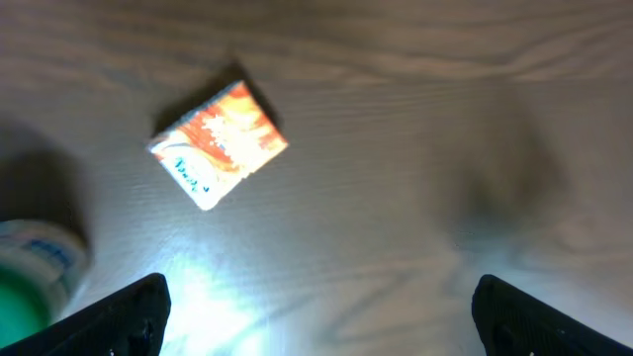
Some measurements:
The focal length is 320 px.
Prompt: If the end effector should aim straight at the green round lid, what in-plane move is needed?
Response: Shift 12.5 cm left and 4.2 cm down.

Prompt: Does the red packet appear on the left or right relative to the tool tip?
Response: The answer is left.

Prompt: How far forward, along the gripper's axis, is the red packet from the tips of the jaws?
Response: It's 12.6 cm.

